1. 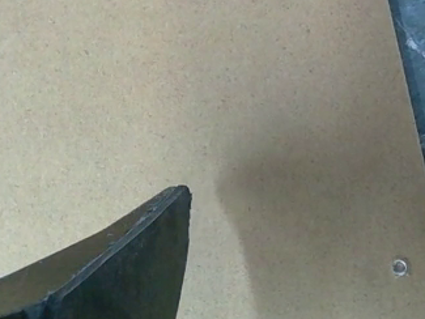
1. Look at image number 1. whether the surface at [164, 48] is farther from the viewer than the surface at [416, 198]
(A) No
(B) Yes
B
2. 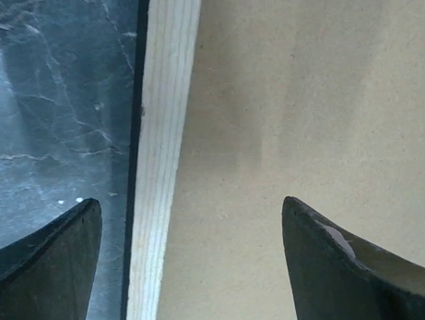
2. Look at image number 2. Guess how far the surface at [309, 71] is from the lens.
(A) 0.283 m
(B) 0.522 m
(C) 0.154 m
C
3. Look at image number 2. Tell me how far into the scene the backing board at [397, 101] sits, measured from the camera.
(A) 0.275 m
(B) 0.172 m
B
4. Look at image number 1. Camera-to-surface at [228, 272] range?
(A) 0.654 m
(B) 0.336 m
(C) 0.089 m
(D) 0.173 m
D
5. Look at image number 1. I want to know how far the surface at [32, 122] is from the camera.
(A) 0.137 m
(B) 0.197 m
B
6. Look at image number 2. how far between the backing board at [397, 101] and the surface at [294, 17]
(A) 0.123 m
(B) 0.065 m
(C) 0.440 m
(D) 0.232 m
B
